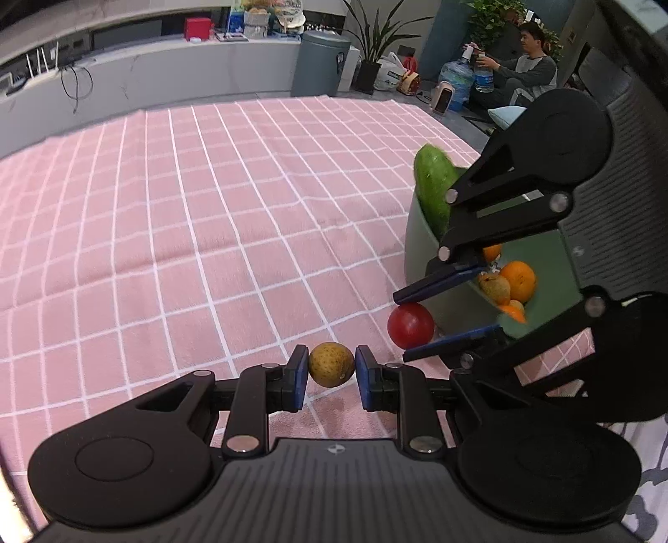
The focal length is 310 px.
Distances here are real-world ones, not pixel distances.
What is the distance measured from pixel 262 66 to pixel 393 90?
3.501 ft

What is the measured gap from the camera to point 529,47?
4.817 feet

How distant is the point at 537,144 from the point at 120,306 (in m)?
0.281

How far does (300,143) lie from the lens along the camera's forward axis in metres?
0.402

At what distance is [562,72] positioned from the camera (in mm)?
1955

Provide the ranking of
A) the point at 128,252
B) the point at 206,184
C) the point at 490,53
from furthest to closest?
1. the point at 490,53
2. the point at 206,184
3. the point at 128,252

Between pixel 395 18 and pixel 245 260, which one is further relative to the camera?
pixel 395 18

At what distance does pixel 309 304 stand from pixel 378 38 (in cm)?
201.4

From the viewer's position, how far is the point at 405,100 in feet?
6.356

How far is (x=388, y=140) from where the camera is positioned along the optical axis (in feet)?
1.549

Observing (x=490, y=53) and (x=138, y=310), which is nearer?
(x=138, y=310)

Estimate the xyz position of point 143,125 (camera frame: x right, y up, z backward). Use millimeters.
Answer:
(-290, 231, -365)

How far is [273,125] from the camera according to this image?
0.423 metres

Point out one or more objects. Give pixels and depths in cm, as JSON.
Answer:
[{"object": "green cucumber-like fruit", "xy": [434, 183], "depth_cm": 21.5}, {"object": "seated person", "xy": [530, 71], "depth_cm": 157.8}, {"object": "pink checked cloth", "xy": [209, 251], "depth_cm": 25.7}, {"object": "bin", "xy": [318, 62], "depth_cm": 126.8}, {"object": "grey counter", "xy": [167, 79], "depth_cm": 111.9}, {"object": "grey-green bowl", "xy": [418, 234], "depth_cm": 22.5}]

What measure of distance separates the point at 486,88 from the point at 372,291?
2.508m

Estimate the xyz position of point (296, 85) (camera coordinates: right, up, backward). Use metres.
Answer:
(-0.204, 1.016, -1.419)

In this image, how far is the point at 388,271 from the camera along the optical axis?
29.0 centimetres

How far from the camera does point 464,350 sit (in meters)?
0.126
